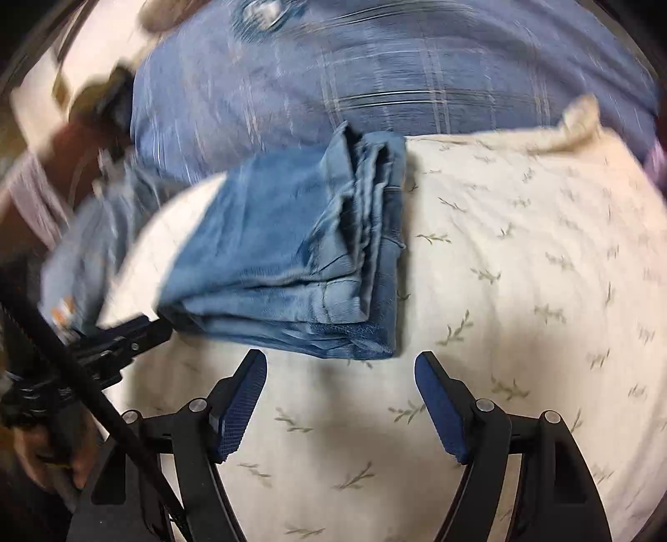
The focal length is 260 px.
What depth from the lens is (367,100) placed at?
30.9cm

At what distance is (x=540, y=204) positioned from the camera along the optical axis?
17.7 centimetres

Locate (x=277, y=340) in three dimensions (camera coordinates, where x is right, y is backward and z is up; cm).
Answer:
(-4.0, -16.6, -3.8)

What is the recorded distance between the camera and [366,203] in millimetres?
151

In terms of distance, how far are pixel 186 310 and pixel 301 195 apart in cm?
12.4

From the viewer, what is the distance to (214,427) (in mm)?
65

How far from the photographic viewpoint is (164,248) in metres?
0.336

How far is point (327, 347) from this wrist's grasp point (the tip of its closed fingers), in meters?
0.020

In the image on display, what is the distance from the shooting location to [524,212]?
178mm

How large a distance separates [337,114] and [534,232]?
1.069 feet

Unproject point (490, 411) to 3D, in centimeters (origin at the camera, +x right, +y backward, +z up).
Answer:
(5.0, -6.6, -4.2)

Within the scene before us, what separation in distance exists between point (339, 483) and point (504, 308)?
14.8 cm

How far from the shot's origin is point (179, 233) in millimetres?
341

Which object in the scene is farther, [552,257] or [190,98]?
[190,98]

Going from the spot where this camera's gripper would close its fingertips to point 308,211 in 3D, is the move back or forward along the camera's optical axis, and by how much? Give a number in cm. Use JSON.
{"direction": "forward", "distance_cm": 2.8}

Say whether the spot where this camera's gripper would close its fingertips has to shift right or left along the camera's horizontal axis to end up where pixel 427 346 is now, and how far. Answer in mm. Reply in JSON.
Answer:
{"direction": "right", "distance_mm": 52}

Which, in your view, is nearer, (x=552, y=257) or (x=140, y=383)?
(x=552, y=257)

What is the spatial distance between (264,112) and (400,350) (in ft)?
1.434

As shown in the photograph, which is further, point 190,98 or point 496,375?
point 190,98

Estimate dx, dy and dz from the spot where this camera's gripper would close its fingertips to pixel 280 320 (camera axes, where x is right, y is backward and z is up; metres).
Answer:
(-0.033, -0.009, 0.016)

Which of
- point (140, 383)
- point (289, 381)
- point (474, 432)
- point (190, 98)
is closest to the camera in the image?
point (474, 432)

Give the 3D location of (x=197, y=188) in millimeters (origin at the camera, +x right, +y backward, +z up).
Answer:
(-266, -407, 181)

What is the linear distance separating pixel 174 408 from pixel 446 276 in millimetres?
246

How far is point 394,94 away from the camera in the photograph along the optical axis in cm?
29.1

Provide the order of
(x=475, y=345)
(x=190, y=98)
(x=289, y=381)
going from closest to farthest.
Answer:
(x=475, y=345) < (x=289, y=381) < (x=190, y=98)

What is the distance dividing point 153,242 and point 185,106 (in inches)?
12.59

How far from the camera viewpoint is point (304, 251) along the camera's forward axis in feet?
0.439
